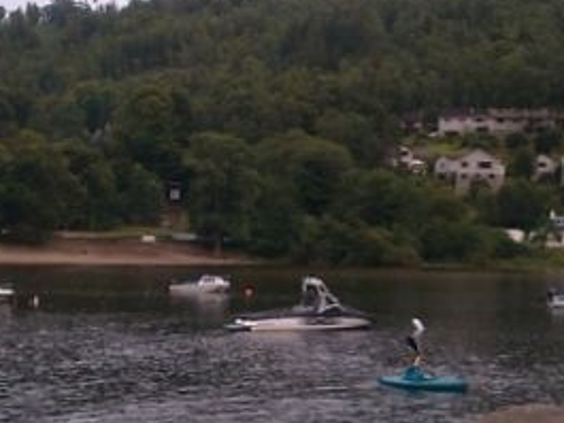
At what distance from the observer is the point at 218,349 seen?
75.7 m

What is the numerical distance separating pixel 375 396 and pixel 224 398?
7077 mm

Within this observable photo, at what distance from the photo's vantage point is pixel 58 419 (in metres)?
50.1

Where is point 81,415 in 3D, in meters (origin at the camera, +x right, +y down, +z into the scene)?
(-8.02, 8.19, 51.17)

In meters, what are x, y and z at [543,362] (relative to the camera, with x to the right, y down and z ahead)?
(14.60, 8.45, 72.06)

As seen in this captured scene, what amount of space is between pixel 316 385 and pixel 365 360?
10874 mm

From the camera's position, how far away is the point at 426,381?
196 ft

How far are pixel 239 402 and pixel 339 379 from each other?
10.0 m

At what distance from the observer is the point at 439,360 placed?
7203 cm

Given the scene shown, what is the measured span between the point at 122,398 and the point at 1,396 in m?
5.36

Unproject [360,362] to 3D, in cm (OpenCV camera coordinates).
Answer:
(438, 843, 7159)

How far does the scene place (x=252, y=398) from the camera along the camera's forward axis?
5711 cm

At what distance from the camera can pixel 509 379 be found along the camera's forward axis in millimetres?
64959

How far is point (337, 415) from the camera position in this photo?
5298 centimetres

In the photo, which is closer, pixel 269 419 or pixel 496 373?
pixel 269 419

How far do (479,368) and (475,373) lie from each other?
1.64m

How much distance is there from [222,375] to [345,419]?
14.3m

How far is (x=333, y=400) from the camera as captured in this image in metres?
57.3

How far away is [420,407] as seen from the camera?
5552 cm
